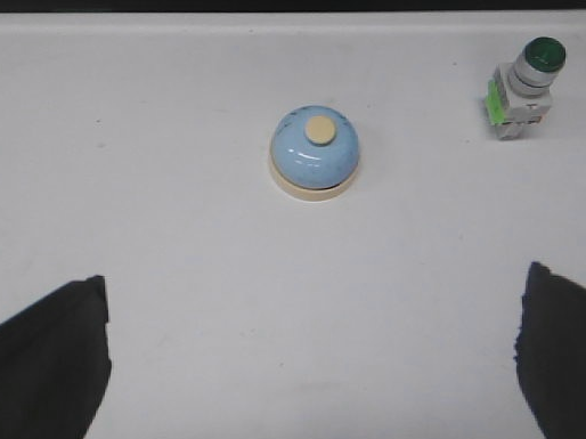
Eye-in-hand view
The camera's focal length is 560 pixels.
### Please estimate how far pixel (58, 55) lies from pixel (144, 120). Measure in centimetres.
8.5 centimetres

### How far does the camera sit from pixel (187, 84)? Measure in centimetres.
40.9 centimetres

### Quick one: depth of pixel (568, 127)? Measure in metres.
0.414 metres

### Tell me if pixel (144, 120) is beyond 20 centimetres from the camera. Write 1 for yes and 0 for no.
1

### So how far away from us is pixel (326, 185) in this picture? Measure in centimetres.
36.6 centimetres

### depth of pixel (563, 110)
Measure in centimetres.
42.0 centimetres

